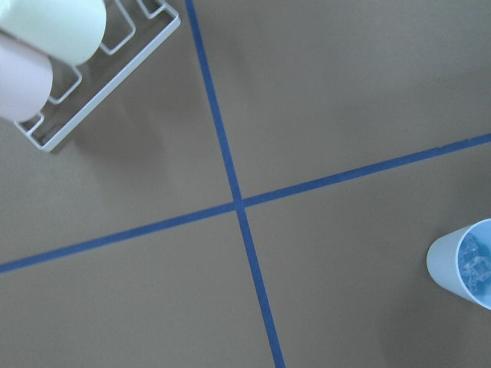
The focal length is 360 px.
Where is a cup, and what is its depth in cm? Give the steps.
Pixel: (65, 28)
Edge pixels: (7, 32), (103, 32)
Span in pixels = 103 - 7 = 96 px
Actual span: about 8.3 cm
Distance = focal length * actual span / span in pixels = 360 * 8.3 / 96 = 31.1 cm
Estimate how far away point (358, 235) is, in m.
0.389
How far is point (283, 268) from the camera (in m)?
0.387
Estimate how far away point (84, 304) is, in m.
0.392
